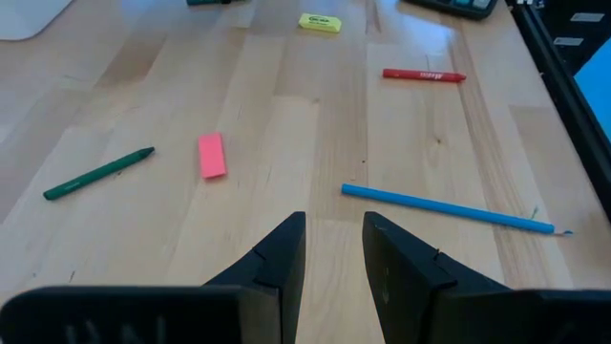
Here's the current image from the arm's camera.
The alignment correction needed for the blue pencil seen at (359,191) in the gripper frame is 3.0 cm right and 4.1 cm down.
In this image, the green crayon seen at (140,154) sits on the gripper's left.
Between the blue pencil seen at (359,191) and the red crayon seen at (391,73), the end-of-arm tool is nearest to the blue pencil.
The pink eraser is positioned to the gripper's left.
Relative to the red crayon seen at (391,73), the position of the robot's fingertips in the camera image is lower.
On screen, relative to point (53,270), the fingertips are higher.
